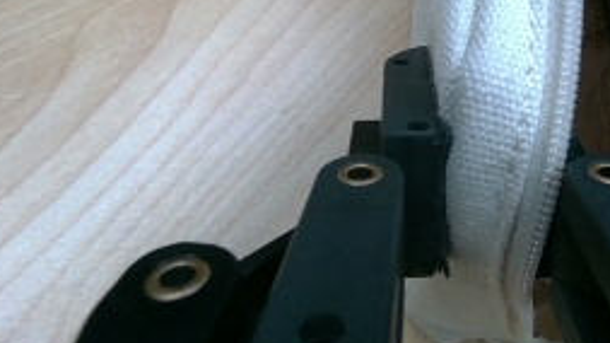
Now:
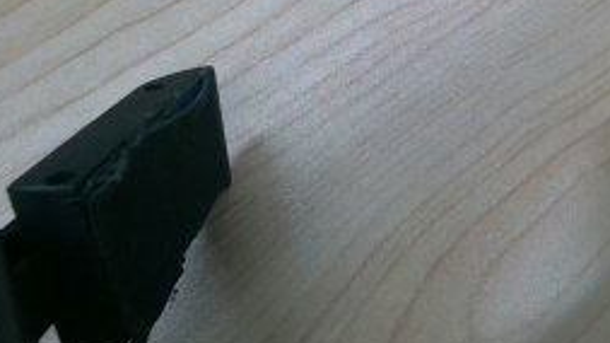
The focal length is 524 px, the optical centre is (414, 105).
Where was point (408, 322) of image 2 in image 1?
out of view
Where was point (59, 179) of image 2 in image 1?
on the gripper
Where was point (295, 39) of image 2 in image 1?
out of view
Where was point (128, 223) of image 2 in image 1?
on the gripper
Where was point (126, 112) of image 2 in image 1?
on the gripper
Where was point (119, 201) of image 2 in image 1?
on the gripper
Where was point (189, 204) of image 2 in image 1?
on the gripper
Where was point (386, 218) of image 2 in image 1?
out of view
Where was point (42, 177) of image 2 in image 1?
on the gripper
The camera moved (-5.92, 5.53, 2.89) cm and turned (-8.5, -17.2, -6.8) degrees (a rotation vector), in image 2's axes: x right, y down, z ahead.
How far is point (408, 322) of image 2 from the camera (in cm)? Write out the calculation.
In image 1: out of view, so can't triangulate
Depth ≈ 8.9 cm
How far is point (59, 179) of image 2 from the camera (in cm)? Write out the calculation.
In image 1: it moves with the camera, so can't triangulate
Depth ≈ 5.9 cm
